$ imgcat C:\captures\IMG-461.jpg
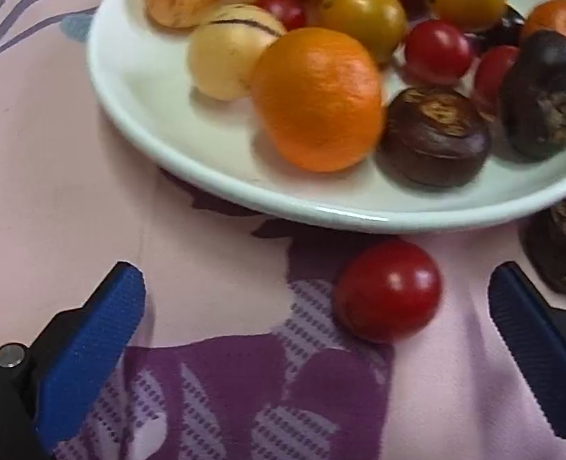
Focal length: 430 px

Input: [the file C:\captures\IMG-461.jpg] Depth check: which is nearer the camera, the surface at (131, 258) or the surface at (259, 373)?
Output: The surface at (259, 373)
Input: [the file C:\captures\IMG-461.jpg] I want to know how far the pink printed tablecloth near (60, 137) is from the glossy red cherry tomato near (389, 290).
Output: 156 millimeters
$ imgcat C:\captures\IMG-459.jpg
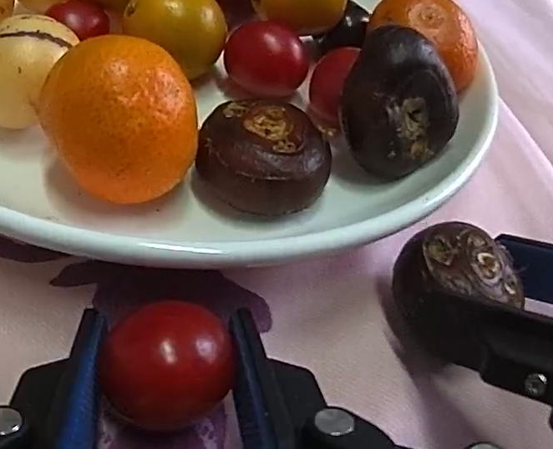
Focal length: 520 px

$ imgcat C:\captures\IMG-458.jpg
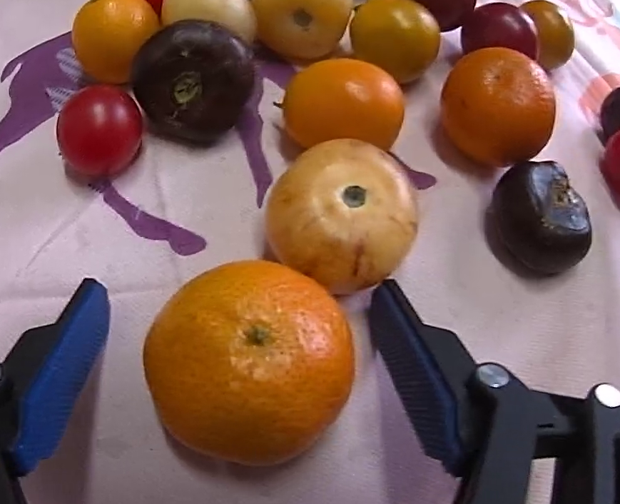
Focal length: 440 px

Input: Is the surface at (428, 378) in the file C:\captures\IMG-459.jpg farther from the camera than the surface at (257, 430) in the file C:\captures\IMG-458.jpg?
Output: Yes
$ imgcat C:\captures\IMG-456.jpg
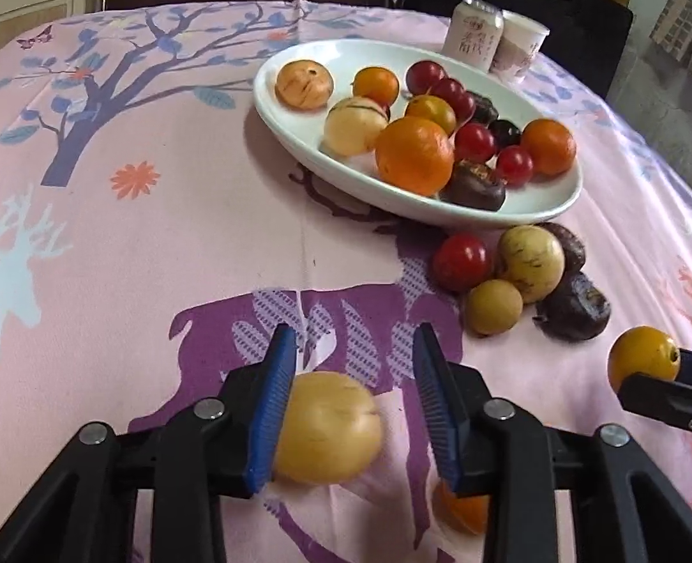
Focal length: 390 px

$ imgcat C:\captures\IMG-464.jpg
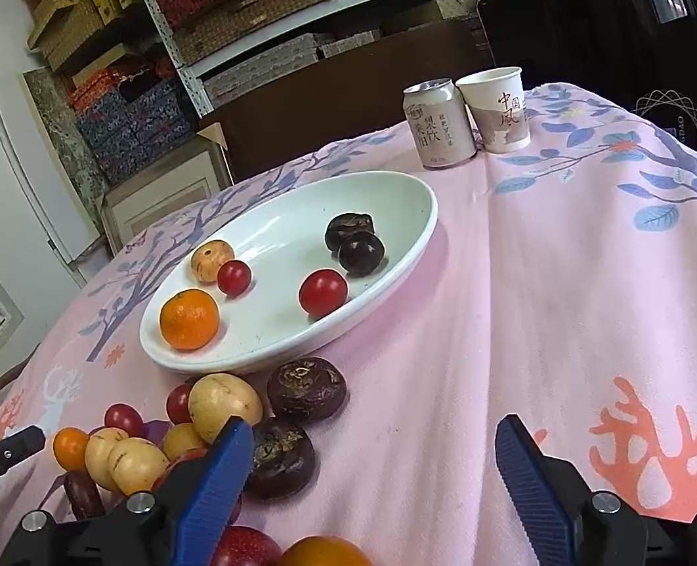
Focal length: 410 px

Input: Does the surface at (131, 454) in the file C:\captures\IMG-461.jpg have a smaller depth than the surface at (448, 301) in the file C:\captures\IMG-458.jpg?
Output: Yes
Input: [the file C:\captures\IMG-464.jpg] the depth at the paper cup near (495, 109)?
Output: 365 millimeters
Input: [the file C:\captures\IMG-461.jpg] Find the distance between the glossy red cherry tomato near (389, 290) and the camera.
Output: 108 millimeters
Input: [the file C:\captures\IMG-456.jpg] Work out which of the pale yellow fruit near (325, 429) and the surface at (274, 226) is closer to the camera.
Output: The pale yellow fruit near (325, 429)
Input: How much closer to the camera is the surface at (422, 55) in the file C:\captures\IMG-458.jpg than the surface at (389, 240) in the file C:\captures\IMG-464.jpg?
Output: 161 millimeters
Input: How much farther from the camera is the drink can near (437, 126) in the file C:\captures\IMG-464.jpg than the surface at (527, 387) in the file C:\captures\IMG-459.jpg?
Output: 282 millimeters
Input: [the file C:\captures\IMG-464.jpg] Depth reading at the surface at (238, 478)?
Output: 98 millimeters
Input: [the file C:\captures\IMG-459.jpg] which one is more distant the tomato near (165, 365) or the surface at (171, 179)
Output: The surface at (171, 179)
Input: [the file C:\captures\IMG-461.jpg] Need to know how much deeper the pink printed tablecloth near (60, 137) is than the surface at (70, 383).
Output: 94 millimeters
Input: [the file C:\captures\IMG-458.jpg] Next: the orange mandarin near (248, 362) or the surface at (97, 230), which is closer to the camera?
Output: The orange mandarin near (248, 362)
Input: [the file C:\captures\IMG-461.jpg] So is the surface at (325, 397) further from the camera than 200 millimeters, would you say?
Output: No
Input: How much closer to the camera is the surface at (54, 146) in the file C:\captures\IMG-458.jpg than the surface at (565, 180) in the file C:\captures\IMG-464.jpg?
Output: 151 millimeters
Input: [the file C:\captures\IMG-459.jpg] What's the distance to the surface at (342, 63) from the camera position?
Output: 176 millimeters
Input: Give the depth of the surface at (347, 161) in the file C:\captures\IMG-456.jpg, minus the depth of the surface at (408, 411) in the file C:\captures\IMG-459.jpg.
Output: 109 millimeters
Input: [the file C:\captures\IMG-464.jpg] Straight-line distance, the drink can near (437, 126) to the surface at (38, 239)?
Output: 1493 millimeters
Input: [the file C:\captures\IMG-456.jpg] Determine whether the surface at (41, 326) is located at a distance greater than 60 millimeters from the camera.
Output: Yes
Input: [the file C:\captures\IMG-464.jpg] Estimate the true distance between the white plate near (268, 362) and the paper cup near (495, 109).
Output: 327 millimeters
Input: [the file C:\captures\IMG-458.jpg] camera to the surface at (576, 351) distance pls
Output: 130 millimeters
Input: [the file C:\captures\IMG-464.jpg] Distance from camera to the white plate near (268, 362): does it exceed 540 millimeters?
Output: No
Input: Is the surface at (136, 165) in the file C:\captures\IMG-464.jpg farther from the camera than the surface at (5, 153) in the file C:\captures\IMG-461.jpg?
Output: Yes
